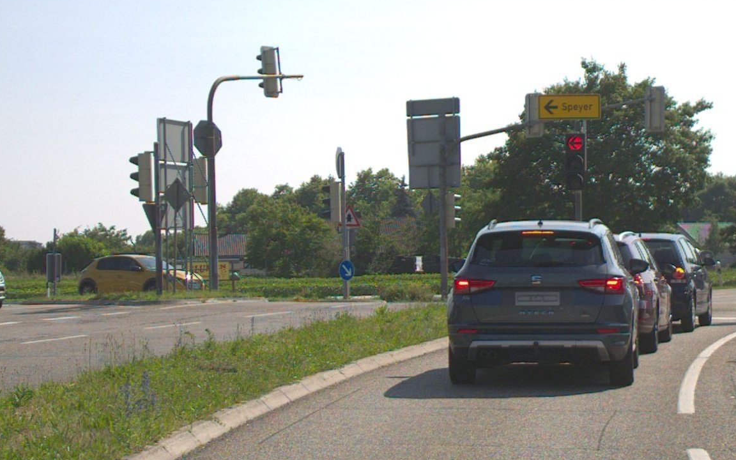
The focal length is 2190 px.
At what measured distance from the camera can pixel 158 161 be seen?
5071 centimetres

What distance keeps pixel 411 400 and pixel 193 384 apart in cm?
200

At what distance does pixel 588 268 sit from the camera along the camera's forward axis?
20.6 metres

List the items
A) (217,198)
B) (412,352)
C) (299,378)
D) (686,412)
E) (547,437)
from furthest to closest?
(217,198), (412,352), (299,378), (686,412), (547,437)

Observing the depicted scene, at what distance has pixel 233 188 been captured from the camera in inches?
2150

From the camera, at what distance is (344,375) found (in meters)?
21.1

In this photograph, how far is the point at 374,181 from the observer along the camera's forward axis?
235 feet

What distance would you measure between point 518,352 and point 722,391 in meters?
1.96

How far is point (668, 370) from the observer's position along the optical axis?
22.9 metres

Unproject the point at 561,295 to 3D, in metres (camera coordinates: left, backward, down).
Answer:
(-1.81, -20.46, 0.61)

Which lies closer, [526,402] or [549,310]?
[526,402]

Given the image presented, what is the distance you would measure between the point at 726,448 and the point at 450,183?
5488 centimetres

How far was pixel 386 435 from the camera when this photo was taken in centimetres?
1593

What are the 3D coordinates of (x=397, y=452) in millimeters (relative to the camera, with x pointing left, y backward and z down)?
(-198, -14594, 1475)

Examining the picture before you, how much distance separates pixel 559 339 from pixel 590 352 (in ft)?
1.04

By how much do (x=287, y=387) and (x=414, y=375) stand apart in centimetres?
343

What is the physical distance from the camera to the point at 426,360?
24667 mm

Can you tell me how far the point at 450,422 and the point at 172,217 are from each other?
34.3 metres

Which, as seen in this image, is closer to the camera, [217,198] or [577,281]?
[577,281]

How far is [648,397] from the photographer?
19409mm

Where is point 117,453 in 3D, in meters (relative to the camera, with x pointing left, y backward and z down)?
(1.48, -12.95, 1.32)

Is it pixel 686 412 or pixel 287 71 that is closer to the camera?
pixel 686 412

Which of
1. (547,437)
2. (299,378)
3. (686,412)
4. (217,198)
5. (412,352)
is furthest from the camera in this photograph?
(217,198)
